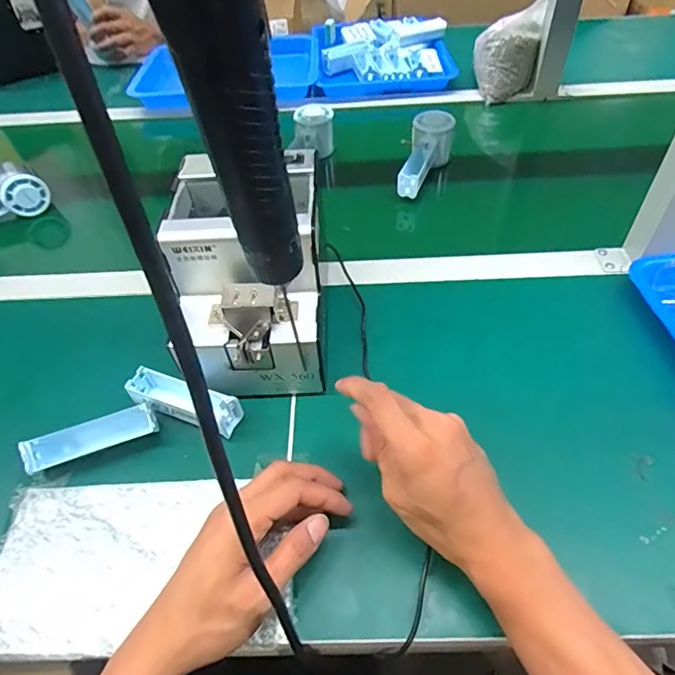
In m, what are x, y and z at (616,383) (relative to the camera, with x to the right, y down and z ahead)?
(0.253, 0.042, 0.439)

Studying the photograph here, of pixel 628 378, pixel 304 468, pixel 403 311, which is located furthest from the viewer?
pixel 403 311

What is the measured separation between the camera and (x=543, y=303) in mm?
509

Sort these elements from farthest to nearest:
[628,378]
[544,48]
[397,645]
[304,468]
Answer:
1. [544,48]
2. [628,378]
3. [304,468]
4. [397,645]

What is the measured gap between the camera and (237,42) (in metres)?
0.177

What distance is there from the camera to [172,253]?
0.390 meters

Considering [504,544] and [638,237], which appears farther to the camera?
[638,237]

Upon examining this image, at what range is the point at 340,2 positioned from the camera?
1264mm

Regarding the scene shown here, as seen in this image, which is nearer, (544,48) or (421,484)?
(421,484)

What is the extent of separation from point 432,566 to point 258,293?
0.241 metres

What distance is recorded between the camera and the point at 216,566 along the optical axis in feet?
0.967

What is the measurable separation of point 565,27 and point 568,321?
0.527 m

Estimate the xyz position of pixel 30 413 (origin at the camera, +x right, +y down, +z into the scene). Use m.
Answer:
(-0.383, 0.095, 0.609)

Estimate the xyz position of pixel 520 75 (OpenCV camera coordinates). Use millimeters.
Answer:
(301, -429, 811)

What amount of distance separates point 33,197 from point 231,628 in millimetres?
617

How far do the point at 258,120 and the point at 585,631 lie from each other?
0.326 meters

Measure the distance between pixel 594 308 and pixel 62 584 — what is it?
0.535 m

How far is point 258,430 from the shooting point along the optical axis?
0.441 m

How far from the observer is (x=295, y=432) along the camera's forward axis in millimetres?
431

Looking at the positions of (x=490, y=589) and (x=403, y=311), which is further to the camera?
(x=403, y=311)

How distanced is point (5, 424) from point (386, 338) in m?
0.479

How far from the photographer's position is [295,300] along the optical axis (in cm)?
41.6

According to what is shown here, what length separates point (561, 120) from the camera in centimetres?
85.5
